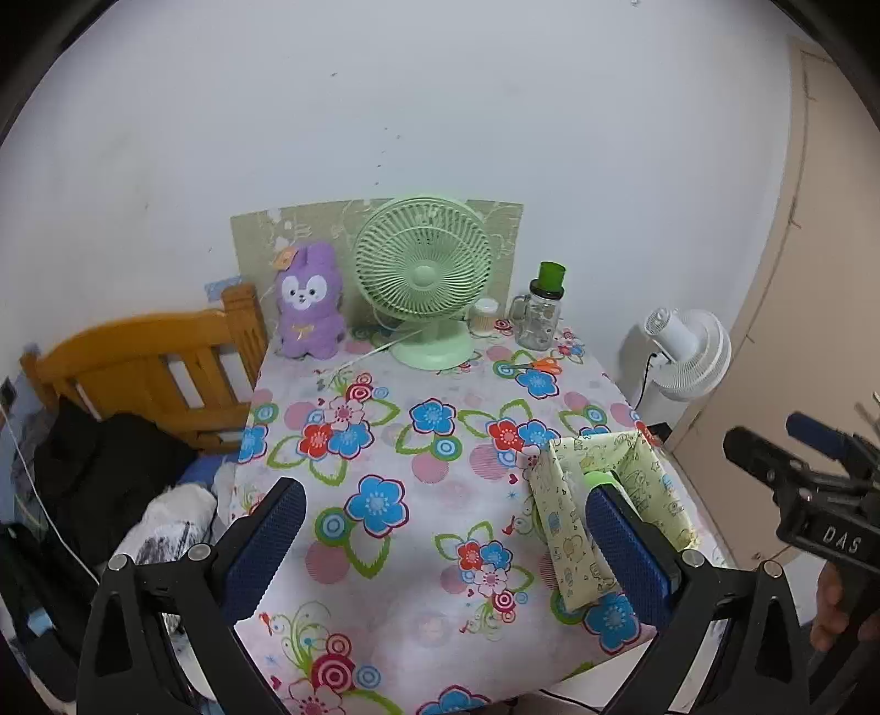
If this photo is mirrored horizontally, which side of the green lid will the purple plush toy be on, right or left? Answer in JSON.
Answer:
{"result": "right"}
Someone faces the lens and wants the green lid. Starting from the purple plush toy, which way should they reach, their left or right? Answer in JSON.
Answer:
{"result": "left"}
